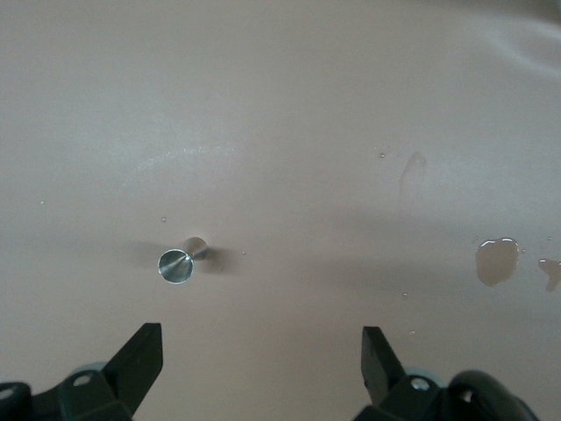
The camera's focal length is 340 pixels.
* **gripper tip distance to the small shiny steel hourglass jigger at (176, 262) (mm):** 334
